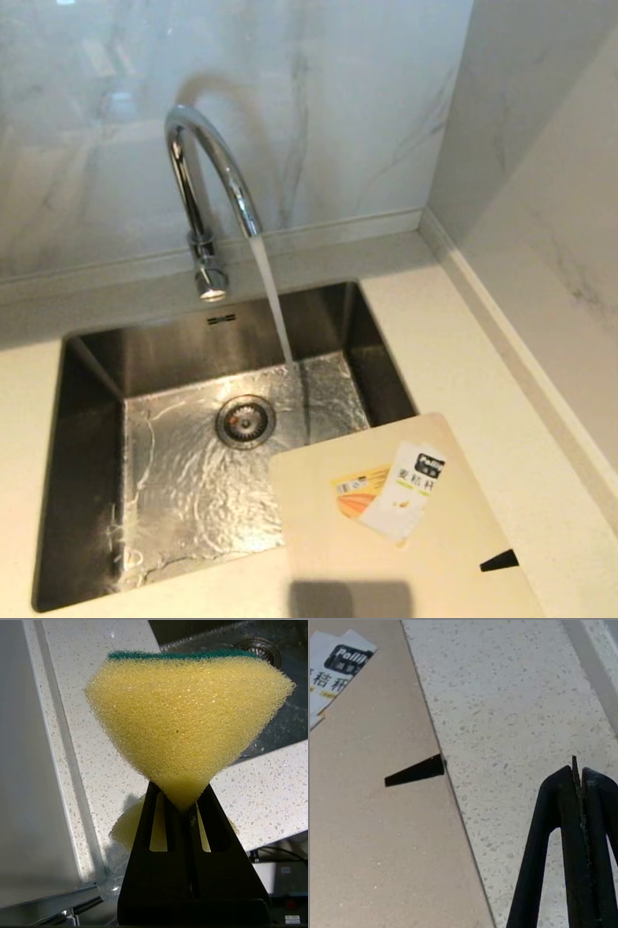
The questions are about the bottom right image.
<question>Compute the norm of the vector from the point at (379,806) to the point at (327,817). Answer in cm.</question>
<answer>3.9 centimeters</answer>
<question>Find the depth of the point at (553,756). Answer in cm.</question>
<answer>38.2 centimeters</answer>
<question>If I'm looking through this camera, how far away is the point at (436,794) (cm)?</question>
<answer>38.2 centimeters</answer>
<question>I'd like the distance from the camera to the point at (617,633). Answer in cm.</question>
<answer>35.2 centimeters</answer>
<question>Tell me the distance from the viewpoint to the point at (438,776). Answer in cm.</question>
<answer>38.8 centimeters</answer>
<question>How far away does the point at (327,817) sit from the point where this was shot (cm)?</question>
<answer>38.9 centimeters</answer>
